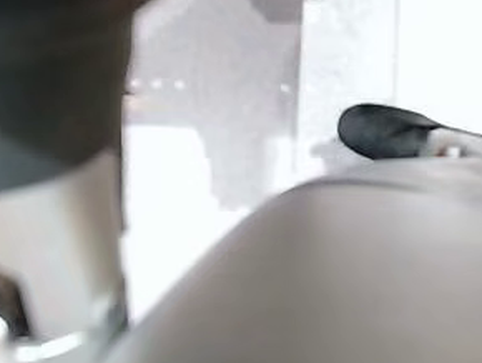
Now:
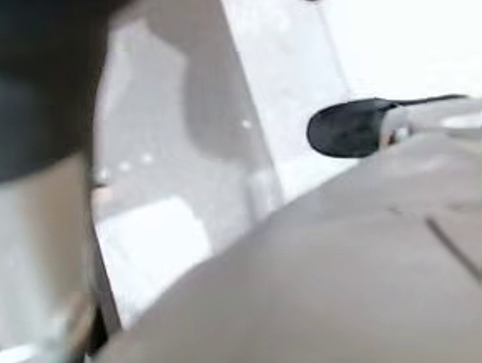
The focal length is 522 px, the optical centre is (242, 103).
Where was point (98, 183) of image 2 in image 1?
[128, 91]
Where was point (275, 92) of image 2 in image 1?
[325, 70]
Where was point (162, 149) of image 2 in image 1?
[196, 81]
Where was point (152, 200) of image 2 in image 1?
[169, 125]
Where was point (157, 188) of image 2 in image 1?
[177, 116]
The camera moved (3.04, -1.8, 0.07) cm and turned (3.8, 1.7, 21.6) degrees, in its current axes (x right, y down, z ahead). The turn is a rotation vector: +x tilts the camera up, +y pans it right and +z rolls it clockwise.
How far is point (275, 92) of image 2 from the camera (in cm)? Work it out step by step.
Match in image 1: (325, 70)
Lens distortion: small
Corrected for the turn = (325, 70) rotated by (-3.8, -1.7, -21.6) degrees = (298, 79)
Parallax in x = 298 − 275 = 23 px
Pixels from centre = 298 − 242 = 56 px
Depth = (focal length × move right − pixels from centre × move ahead) / parallax = (522 × 3.04 − 56 × 0.07) / 23 = (1586.88 − 3.92) / 23 = 1582.96 / 23 = 68.8 cm
